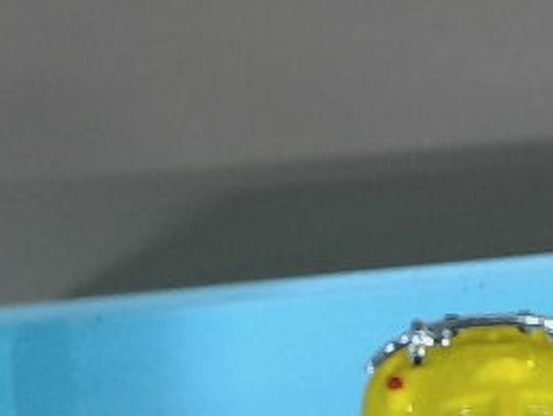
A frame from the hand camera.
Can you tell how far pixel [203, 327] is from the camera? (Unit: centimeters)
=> around 36.8 centimetres
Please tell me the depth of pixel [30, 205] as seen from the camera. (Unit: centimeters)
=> around 37.5 centimetres
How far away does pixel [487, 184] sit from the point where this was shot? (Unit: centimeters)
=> around 36.3 centimetres
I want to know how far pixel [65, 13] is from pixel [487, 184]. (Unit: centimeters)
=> around 17.0 centimetres
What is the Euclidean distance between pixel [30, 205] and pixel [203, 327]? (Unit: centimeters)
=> around 7.7 centimetres
